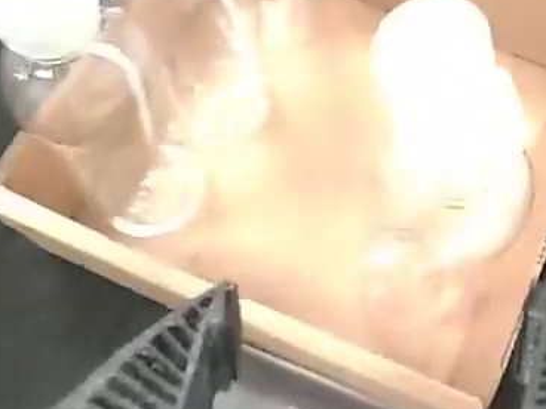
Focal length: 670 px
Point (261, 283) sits 23.1 cm from the camera.
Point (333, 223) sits 23.8 cm from the camera.
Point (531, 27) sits 24.1 cm from the camera.
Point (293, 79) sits 25.8 cm from the camera.
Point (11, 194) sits 19.0 cm from the camera.
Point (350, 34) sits 26.4 cm from the camera.
